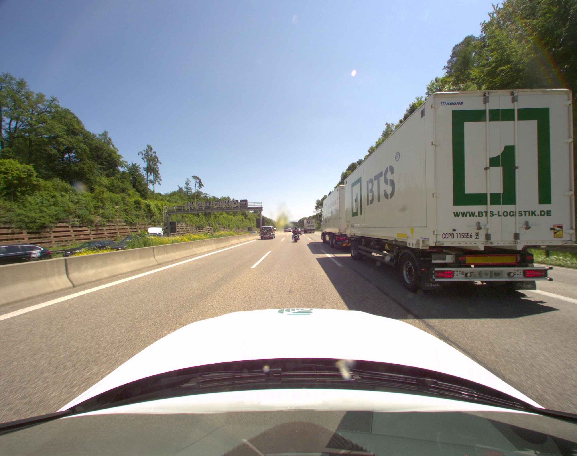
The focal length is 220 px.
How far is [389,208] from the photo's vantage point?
5.96 meters

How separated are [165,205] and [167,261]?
47601 mm

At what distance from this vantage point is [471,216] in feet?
11.5

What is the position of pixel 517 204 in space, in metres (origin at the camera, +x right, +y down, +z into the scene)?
(3.64, -0.36, 3.50)

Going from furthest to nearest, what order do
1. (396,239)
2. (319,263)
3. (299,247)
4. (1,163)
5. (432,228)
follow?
(1,163) → (299,247) → (319,263) → (396,239) → (432,228)

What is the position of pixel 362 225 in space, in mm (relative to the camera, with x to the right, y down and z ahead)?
(2739, -55, 8464)

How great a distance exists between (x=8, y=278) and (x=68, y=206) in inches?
1317

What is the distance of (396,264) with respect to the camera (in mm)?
5687

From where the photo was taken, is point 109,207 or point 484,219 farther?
point 109,207

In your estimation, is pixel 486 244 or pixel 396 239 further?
pixel 396 239

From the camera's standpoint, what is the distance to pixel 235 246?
18.4m

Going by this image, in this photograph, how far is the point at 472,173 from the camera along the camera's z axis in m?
3.53

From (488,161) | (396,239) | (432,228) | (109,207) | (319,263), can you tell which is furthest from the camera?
(109,207)

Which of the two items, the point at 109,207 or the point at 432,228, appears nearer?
the point at 432,228

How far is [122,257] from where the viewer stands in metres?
7.76

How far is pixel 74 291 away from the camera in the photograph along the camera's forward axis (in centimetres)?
552

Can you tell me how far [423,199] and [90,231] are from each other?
4117cm

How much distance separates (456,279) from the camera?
379 centimetres

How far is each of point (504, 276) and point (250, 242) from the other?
2196 centimetres

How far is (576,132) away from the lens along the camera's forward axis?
351 centimetres

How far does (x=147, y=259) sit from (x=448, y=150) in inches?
411

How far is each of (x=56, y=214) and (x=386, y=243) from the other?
37680mm

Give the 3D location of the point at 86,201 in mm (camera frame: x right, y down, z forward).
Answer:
(-29919, -3647, 31333)
